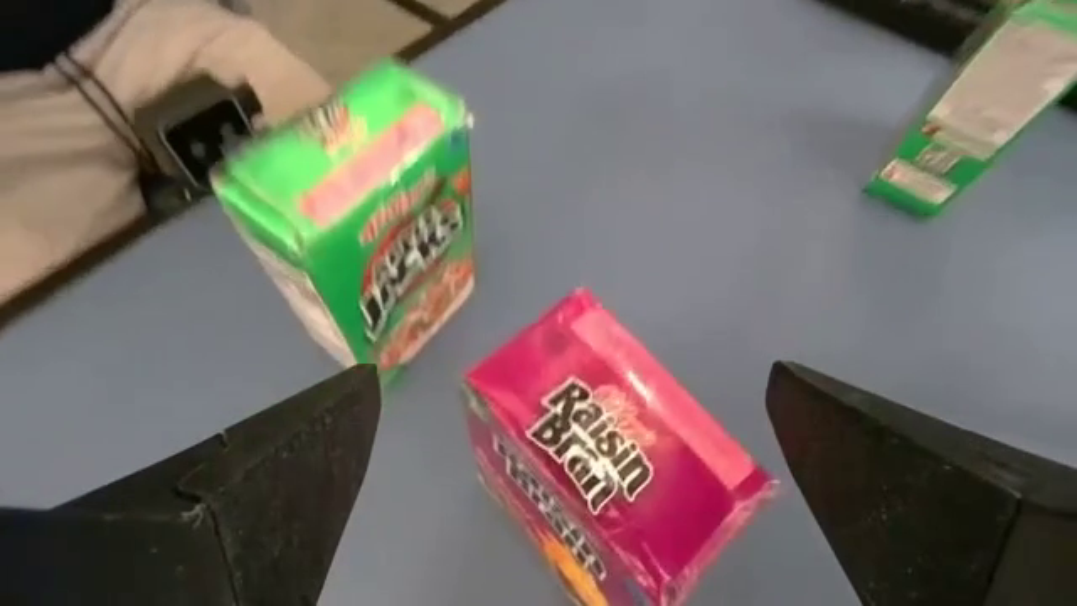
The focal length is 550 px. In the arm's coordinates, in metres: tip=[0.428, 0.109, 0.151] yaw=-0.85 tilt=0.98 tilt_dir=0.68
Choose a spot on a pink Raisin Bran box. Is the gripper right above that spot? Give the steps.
Pink Raisin Bran box: pixel (630, 487)
Going straight down, the gripper lands at: (574, 436)
Error right in the picture ~ 0.012 m
Error up in the picture ~ -0.011 m
Picture right, in the arm's axes = (cos(yaw), sin(yaw)) = (cos(-0.85), sin(-0.85)) = (0.660, -0.751)
Picture up, in the arm's axes = (-sin(yaw), cos(yaw)) = (0.751, 0.660)
Move = error right * picture right + error up * picture up = 0.012 * (0.660, -0.751) + (-0.011) * (0.751, 0.660) = (0.000, -0.016) m
New position = tip + move = (0.428, 0.109) + (0.000, -0.016) = (0.428, 0.093) m
Distance to move = sqrt(0.000**2 + (-0.016)**2) = 0.016 m
Lined up (within 0.02 m)? 0.016 < 0.02, so yes
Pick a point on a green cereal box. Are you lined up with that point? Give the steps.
Green cereal box: pixel (345, 191)
Going straight down, the gripper lands at: (574, 436)
Error right in the picture ~ -0.066 m
Error up in the picture ~ 0.074 m
Picture right, in the arm's axes = (cos(yaw), sin(yaw)) = (cos(-0.85), sin(-0.85)) = (0.660, -0.751)
Picture up, in the arm's axes = (-sin(yaw), cos(yaw)) = (0.751, 0.660)
Move = error right * picture right + error up * picture up = -0.066 * (0.660, -0.751) + 0.074 * (0.751, 0.660) = (0.012, 0.098) m
New position = tip + move = (0.428, 0.109) + (0.012, 0.098) = (0.440, 0.207) m
Distance to move = sqrt(0.012**2 + 0.098**2) = 0.099 m
Lined up (within 0.02 m)? 0.099 >= 0.02, so no
